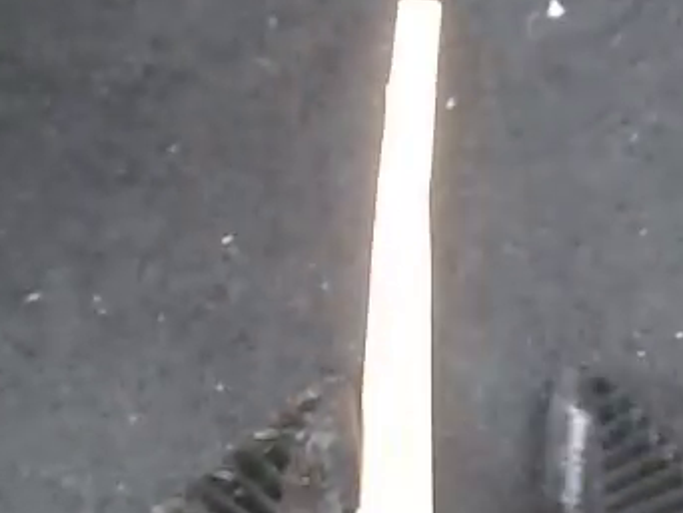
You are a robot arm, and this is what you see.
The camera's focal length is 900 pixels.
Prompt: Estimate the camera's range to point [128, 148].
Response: 109mm

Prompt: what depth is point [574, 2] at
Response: 100mm

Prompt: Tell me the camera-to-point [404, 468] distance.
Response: 120mm

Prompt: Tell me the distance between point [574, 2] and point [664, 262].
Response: 34mm

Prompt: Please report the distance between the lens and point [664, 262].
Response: 109mm

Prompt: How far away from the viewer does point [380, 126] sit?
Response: 106mm

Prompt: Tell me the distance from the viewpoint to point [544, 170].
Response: 106mm

